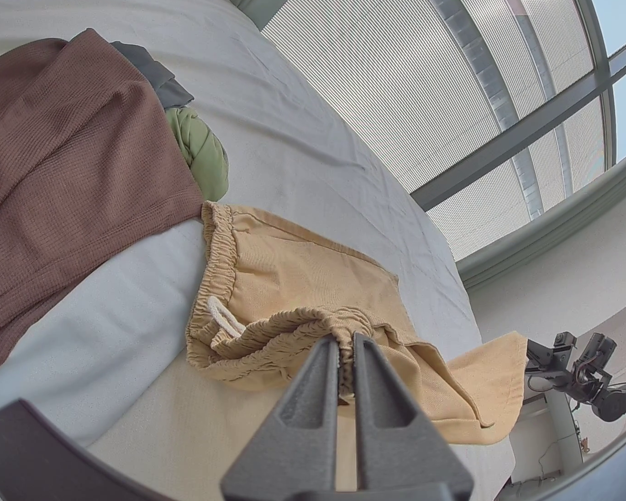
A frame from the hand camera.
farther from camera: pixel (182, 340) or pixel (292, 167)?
Pixel (292, 167)

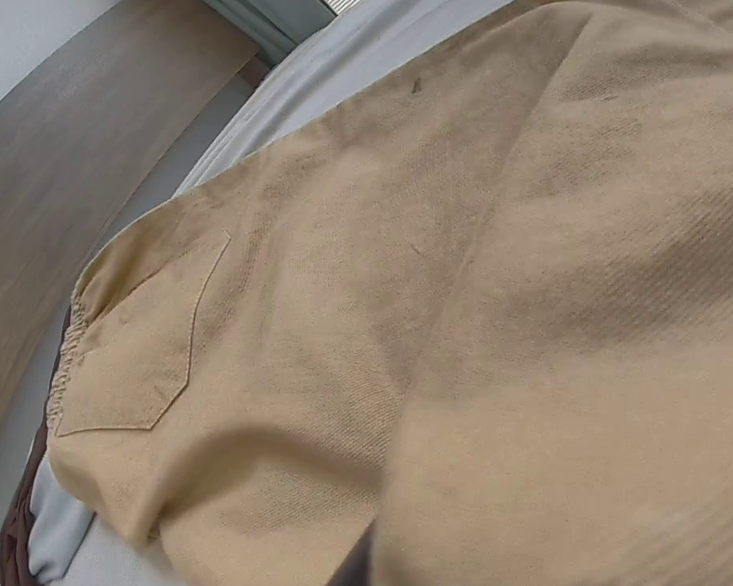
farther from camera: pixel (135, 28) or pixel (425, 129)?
Pixel (135, 28)

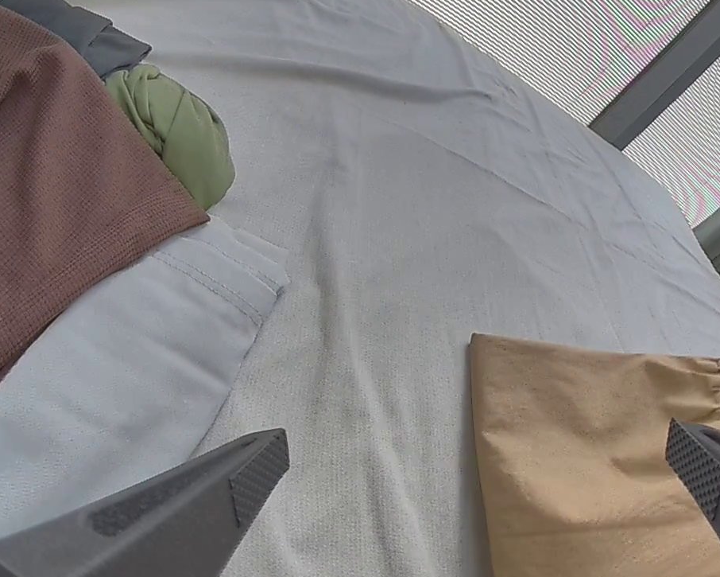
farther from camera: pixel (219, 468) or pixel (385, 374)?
Pixel (385, 374)

